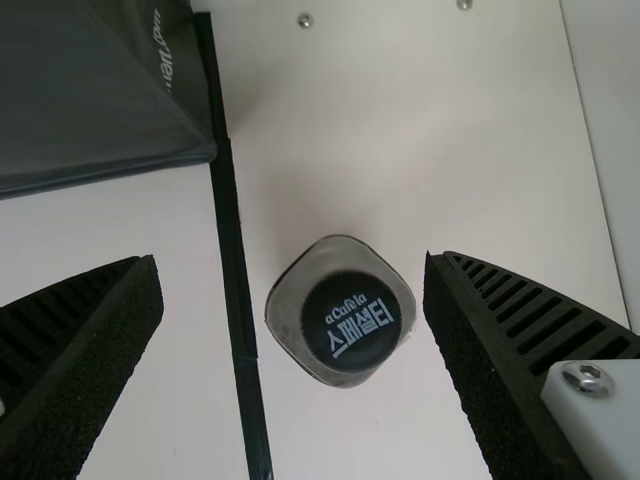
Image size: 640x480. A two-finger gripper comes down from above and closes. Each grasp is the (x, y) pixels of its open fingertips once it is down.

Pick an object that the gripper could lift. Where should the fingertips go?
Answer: [[276, 371], [398, 247]]

